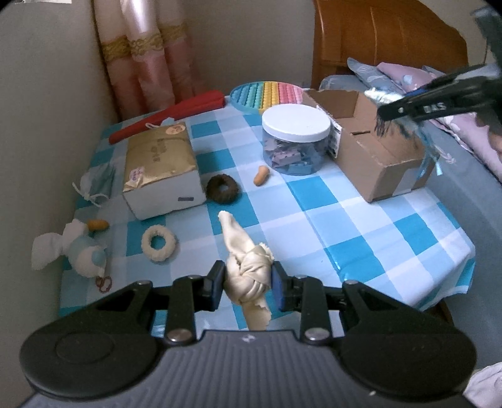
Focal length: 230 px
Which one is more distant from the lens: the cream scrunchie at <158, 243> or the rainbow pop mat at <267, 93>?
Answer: rainbow pop mat
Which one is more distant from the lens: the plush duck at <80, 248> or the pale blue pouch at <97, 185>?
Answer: pale blue pouch
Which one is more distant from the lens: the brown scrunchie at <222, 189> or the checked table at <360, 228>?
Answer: brown scrunchie
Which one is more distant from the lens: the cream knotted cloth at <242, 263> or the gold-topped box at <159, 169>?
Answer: gold-topped box
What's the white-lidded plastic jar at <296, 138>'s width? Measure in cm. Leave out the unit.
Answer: 8.8
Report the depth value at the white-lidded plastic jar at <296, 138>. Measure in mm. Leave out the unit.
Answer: 274
